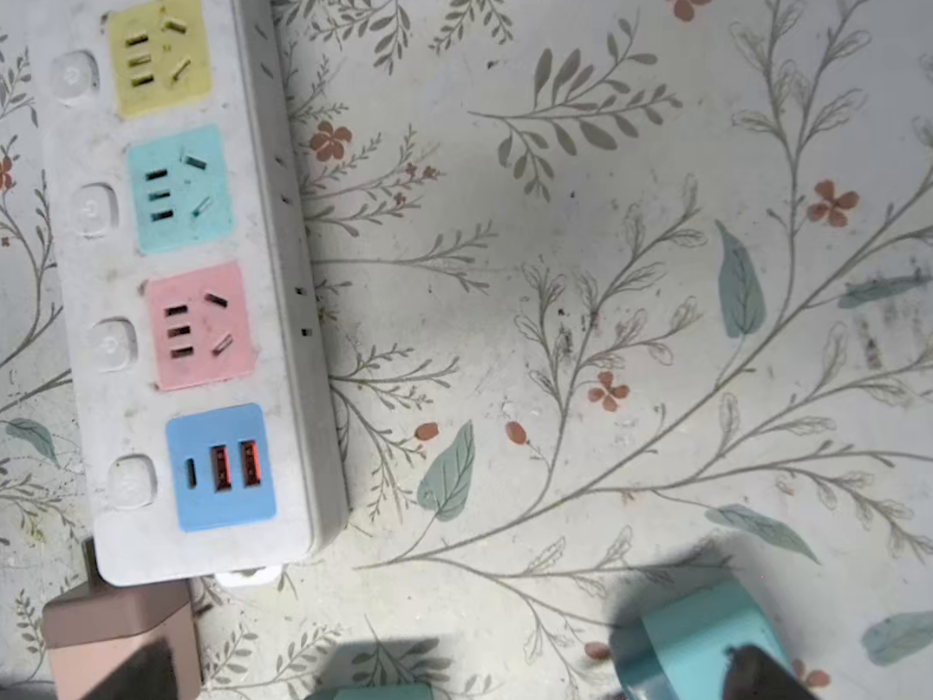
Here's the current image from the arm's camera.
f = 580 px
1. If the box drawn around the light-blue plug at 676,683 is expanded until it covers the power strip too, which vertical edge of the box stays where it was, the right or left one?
Right.
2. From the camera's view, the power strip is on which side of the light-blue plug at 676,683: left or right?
Left.
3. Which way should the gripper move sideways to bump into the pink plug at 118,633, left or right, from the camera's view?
Left.
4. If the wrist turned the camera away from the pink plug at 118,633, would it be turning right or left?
Right.
